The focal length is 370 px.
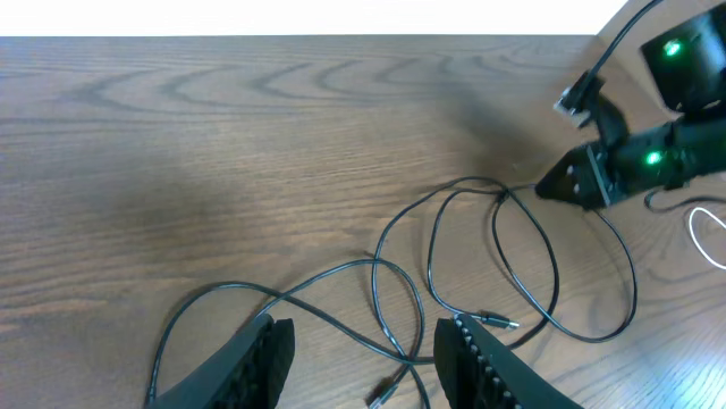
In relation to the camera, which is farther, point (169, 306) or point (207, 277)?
point (207, 277)

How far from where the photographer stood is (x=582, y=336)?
0.472 metres

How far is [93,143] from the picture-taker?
1.300 feet

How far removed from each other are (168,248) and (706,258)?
0.828 meters

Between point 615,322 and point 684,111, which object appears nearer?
point 684,111

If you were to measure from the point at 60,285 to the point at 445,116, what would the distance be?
0.531 m

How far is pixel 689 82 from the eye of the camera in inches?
11.14

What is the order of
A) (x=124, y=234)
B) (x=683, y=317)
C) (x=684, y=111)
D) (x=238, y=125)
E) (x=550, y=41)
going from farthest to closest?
1. (x=550, y=41)
2. (x=683, y=317)
3. (x=238, y=125)
4. (x=124, y=234)
5. (x=684, y=111)

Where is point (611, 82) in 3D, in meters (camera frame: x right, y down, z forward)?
(0.565, -0.281, 0.837)

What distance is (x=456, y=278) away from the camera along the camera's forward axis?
455mm

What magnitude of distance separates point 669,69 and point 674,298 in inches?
17.07

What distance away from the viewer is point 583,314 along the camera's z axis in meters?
0.489

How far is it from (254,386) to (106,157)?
43.1cm

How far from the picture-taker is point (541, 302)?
478mm

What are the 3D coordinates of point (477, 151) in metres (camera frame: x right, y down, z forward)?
(0.175, -0.084, 0.580)

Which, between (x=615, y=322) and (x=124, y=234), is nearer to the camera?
(x=124, y=234)

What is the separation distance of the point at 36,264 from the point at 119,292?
0.074m

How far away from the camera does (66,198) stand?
1.185 ft

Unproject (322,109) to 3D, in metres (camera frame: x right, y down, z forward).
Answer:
(-0.061, -0.135, 0.523)

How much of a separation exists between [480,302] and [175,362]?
13.15 inches

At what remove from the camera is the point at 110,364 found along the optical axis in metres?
0.309

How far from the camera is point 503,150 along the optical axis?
601 millimetres

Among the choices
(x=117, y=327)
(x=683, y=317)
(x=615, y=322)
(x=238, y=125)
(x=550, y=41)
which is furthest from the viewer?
(x=550, y=41)
